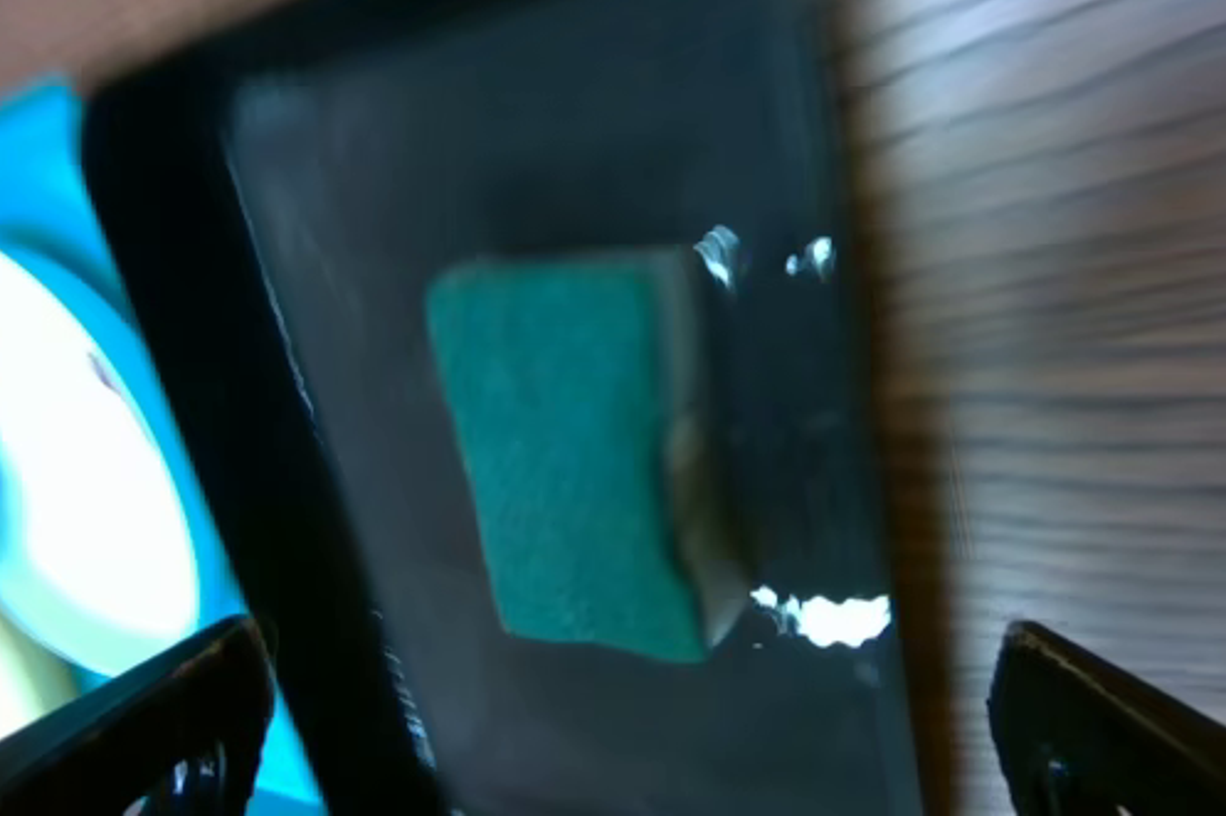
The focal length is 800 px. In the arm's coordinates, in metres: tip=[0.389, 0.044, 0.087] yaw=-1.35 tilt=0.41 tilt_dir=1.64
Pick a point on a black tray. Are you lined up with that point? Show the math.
Black tray: pixel (538, 89)
Spot straight below the gripper: (795, 389)
Error right in the image ~ -0.063 m
Error up in the image ~ 0.060 m
Image right, in the arm's axes = (cos(yaw), sin(yaw)) = (cos(-1.35), sin(-1.35)) = (0.219, -0.976)
Image up, in the arm's axes = (-sin(yaw), cos(yaw)) = (0.976, 0.219)
Move = error right * image right + error up * image up = -0.063 * (0.219, -0.976) + 0.060 * (0.976, 0.219) = (0.045, 0.075) m
Goal = tip + move = (0.389, 0.044) + (0.045, 0.075) = (0.434, 0.119) m
Length of the move = sqrt(0.045**2 + 0.075**2) = 0.087 m
Lined up (within 0.02 m)? 0.087 >= 0.02, so no
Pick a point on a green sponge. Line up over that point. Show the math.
Green sponge: pixel (566, 343)
Spot straight below the gripper: (795, 389)
Error right in the image ~ -0.042 m
Error up in the image ~ 0.014 m
Image right, in the arm's axes = (cos(yaw), sin(yaw)) = (cos(-1.35), sin(-1.35)) = (0.219, -0.976)
Image up, in the arm's axes = (-sin(yaw), cos(yaw)) = (0.976, 0.219)
Move = error right * image right + error up * image up = -0.042 * (0.219, -0.976) + 0.014 * (0.976, 0.219) = (0.004, 0.044) m
Goal = tip + move = (0.389, 0.044) + (0.004, 0.044) = (0.393, 0.088) m
Length of the move = sqrt(0.004**2 + 0.044**2) = 0.044 m
Lined up before moving (within 0.02 m)? 0.044 >= 0.02, so no
